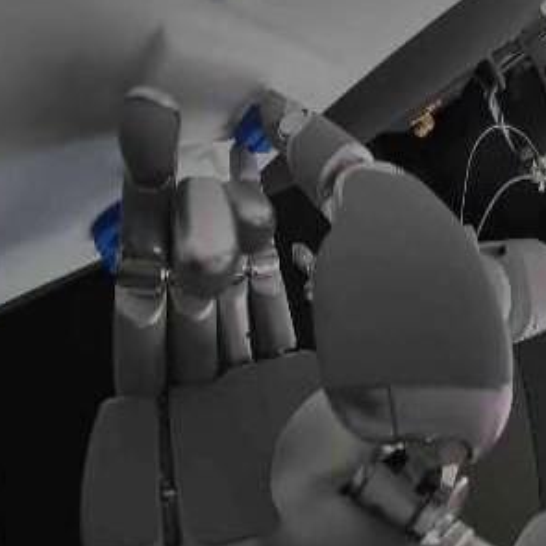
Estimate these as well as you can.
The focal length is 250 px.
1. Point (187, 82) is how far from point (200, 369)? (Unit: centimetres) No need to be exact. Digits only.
9
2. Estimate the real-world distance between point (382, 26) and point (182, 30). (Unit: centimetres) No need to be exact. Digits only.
11
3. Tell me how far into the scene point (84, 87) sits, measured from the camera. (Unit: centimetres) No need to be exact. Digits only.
6
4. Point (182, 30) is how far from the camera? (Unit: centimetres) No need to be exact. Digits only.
6
